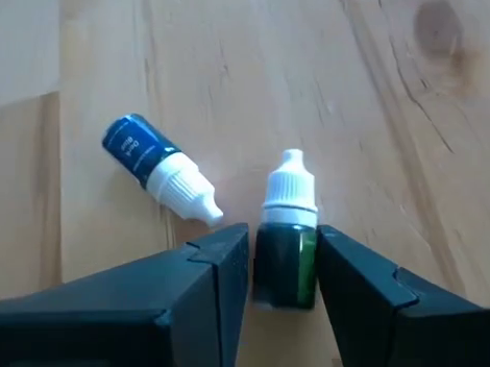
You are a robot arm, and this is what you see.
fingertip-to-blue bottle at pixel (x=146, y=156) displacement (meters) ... 0.045 left, 0.025 up and 0.009 forward
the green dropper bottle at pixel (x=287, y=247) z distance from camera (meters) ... 0.096
